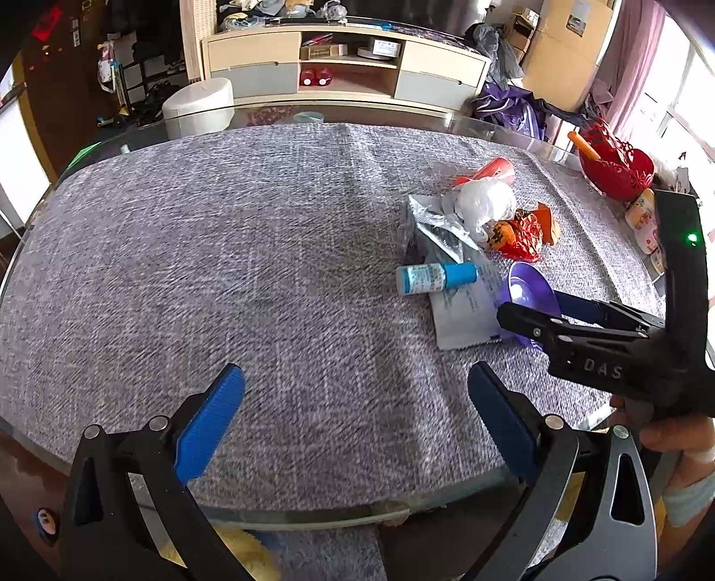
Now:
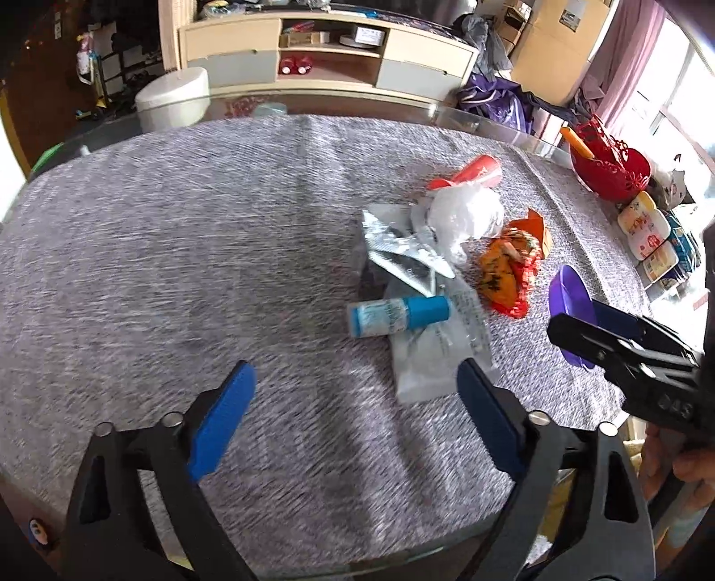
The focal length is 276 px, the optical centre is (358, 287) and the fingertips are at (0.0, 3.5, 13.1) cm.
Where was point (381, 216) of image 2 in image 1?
[420, 202]
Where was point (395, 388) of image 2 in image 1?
[436, 337]
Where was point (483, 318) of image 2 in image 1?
[503, 285]
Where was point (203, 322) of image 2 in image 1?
[272, 285]
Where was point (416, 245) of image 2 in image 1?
[449, 223]
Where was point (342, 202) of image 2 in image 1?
[383, 195]
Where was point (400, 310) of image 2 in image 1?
[439, 271]
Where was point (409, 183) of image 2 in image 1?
[436, 182]
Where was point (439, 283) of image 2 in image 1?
[466, 256]
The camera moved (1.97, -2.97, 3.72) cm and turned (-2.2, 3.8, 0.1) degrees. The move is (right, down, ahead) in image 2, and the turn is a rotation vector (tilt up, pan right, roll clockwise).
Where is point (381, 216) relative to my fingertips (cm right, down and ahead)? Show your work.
In image 1: (420, 202)
Lens distortion: too large to triangulate
Depth by eye ≈ 17.5 cm
Right of the camera = (x − centre x) × depth ÷ focal length = (381 − 358) × 17.5 ÷ 276 = 1.5 cm
Down from the camera = (y − centre y) × depth ÷ focal length = (216 − 287) × 17.5 ÷ 276 = -4.5 cm
Offset = (right, down, depth) − fingertips = (1.5, -4.5, 17.5) − (0.0, 3.5, 13.1) = (1.5, -8.0, 4.4) cm
Between the fingers? no
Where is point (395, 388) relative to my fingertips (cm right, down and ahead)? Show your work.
In image 1: (436, 337)
Lens distortion: small
Corrected for the turn = (436, 337) rotated by (2.2, -3.8, -0.1) degrees = (416, 325)
Shift in y = 325 − 388 = -63 px
Pixels from centre = 325 − 287 = 38 px
Depth = (focal length × move down − pixels from centre × move ahead) ÷ shift = (276 × (-2.97) − 38 × 3.72) ÷ (-63) = (-819.72 − 141.36) ÷ (-63) = -961.08 ÷ (-63) = 15.3 cm
Right of the camera ≈ 2.2 cm
Down from the camera ≈ 5.9 cm
Offset = (right, down, depth) − fingertips = (2.2, 5.9, 15.3) − (0.0, 3.5, 13.1) = (2.2, 2.4, 2.2) cm
Between the fingers? no
